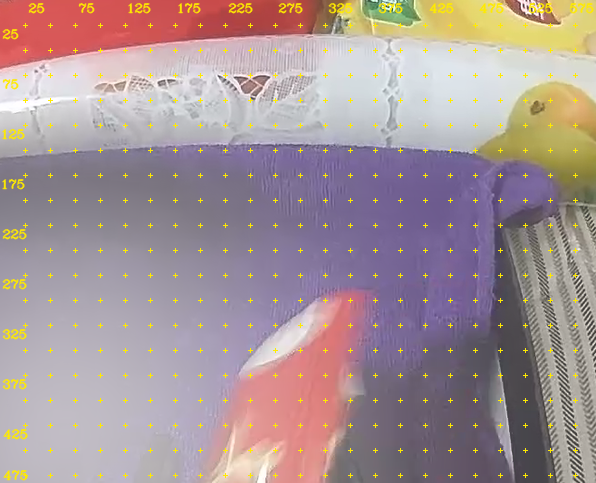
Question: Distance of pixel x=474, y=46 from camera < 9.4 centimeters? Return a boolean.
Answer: False

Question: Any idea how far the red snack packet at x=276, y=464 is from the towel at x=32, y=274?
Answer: Approx. 14.6 centimeters.

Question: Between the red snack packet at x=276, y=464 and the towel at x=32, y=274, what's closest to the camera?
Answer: The red snack packet.

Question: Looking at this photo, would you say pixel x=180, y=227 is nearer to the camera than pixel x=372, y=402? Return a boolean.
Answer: False

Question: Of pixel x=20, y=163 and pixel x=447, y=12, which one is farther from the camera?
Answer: Pixel x=447, y=12.

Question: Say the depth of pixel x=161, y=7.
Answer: Approx. 20.5 centimeters.

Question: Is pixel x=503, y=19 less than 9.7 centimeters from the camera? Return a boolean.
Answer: False

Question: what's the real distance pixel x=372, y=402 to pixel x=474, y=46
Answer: Approx. 12.6 centimeters.

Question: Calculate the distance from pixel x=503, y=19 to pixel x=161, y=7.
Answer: Approx. 14.8 centimeters.

